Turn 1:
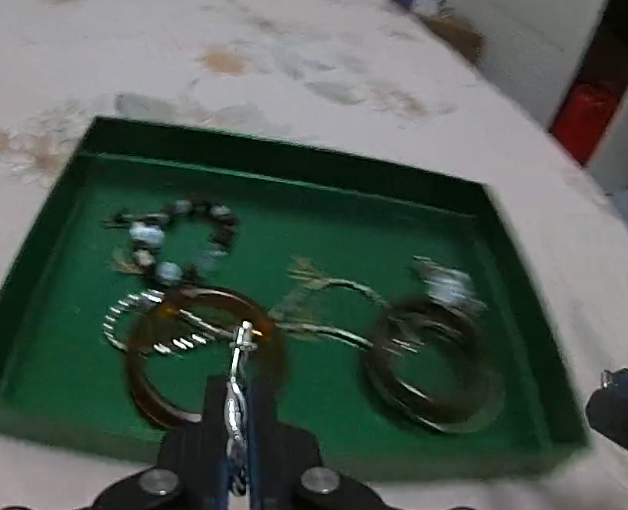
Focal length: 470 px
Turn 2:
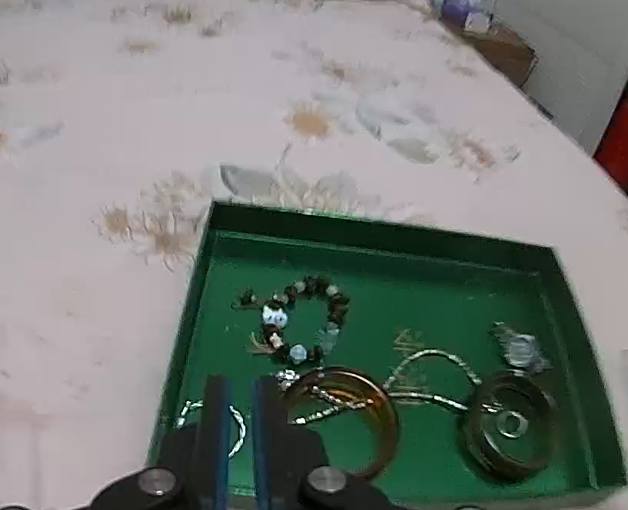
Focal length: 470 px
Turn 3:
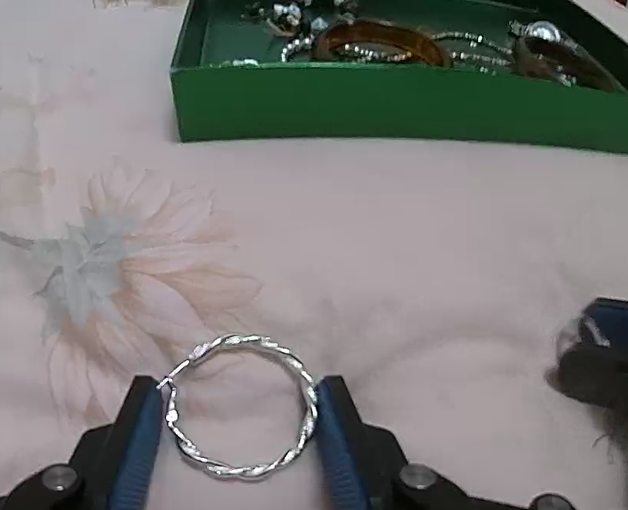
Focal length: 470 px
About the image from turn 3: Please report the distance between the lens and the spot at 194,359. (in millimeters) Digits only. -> 121
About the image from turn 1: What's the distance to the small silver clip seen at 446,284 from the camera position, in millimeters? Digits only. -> 288
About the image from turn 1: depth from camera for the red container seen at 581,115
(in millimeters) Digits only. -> 1233
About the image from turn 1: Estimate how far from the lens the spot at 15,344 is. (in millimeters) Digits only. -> 190
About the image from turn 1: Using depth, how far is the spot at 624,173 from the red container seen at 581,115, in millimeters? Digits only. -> 242
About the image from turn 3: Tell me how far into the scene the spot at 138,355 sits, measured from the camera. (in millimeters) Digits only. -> 119
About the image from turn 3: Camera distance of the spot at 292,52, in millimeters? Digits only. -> 243
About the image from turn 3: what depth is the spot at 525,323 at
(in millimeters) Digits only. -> 139
